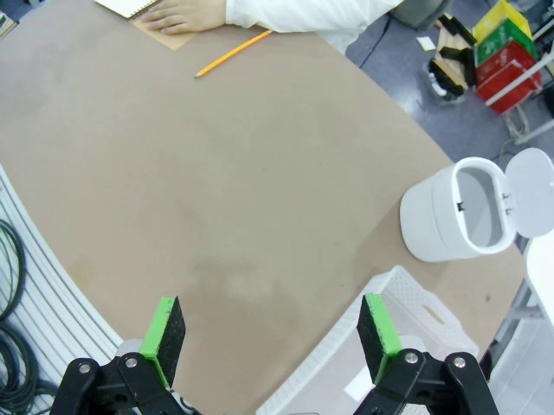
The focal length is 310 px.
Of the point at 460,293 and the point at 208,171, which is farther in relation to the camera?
the point at 460,293

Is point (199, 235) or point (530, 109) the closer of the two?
point (199, 235)

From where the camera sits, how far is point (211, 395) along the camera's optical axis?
1.248 feet

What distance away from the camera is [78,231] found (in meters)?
0.394

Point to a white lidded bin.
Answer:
[463, 216]

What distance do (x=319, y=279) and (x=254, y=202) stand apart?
0.144 meters

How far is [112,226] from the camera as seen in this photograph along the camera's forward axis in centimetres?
40.5

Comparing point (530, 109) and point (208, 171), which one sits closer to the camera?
point (208, 171)

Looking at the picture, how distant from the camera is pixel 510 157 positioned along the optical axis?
171.0 cm

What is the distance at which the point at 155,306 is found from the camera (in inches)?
15.53

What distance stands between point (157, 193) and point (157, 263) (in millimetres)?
99

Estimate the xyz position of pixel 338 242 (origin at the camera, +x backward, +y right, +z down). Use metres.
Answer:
(-0.456, 0.089, 0.041)

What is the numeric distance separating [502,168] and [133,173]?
2.099 metres

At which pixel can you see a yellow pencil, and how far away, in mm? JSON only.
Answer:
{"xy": [232, 53], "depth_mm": 488}

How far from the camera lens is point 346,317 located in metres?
0.406

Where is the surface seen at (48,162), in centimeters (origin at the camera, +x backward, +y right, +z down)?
(-40.4, -36.6, -8.3)

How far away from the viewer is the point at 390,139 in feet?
1.674

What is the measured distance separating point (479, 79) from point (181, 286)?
2.241 metres

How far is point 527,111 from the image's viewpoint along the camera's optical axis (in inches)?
74.67
